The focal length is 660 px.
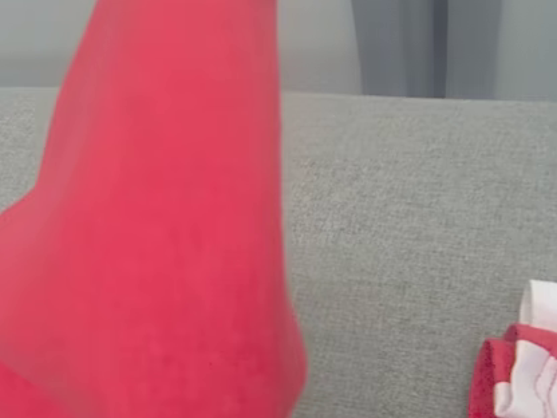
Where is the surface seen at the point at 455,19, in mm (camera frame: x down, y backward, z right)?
(-148, -567, 138)

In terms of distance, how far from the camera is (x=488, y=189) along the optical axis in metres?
0.270

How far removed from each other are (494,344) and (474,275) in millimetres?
41

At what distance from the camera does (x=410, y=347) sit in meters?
0.232

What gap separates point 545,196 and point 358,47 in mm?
376

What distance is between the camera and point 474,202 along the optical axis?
267 millimetres

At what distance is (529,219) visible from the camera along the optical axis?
0.257 metres

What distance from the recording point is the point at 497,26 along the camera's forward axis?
566 mm

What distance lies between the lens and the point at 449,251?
0.255 m

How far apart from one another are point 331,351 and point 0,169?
0.202 metres

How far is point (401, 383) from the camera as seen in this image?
225 millimetres

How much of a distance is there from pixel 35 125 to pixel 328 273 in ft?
0.622

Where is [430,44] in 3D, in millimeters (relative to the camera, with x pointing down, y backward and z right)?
(-137, -601, 126)

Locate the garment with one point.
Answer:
[154,257]

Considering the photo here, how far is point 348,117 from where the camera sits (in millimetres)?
311
